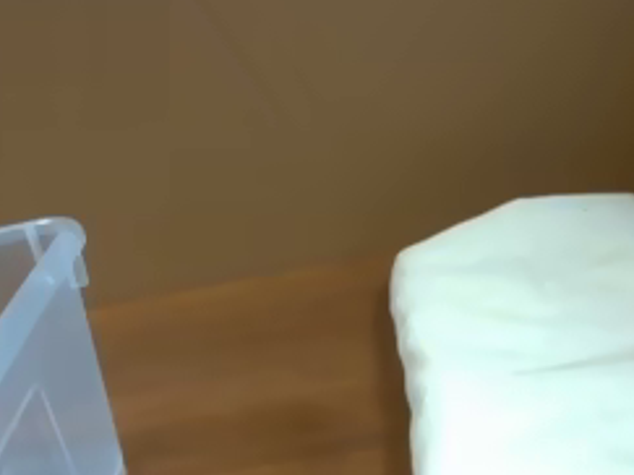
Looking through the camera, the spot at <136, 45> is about 56.5 centimetres away.
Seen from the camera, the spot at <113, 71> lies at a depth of 57.2 centimetres.
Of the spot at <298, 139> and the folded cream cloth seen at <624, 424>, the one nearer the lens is the folded cream cloth seen at <624, 424>.
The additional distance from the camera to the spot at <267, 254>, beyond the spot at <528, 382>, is 26.1 centimetres.
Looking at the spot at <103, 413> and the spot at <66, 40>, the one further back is the spot at <66, 40>.
